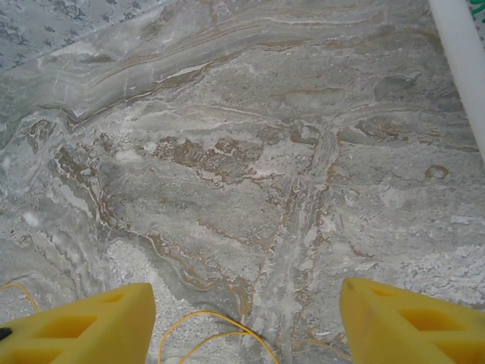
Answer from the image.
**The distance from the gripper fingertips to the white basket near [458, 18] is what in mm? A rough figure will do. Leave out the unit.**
152

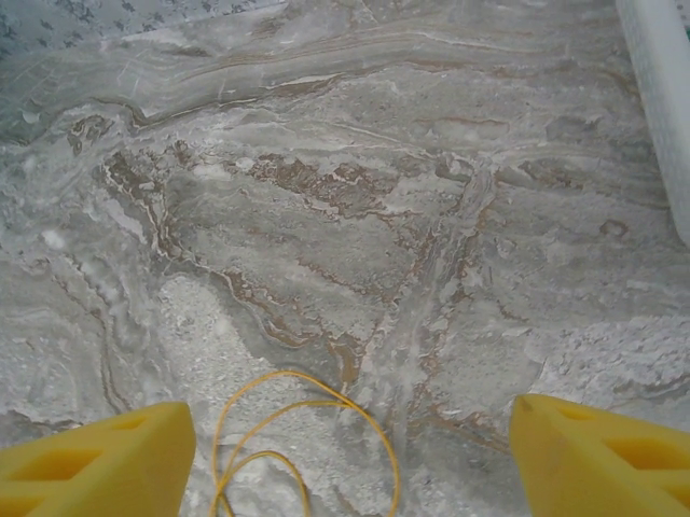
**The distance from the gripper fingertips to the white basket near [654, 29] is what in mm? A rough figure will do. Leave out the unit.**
199

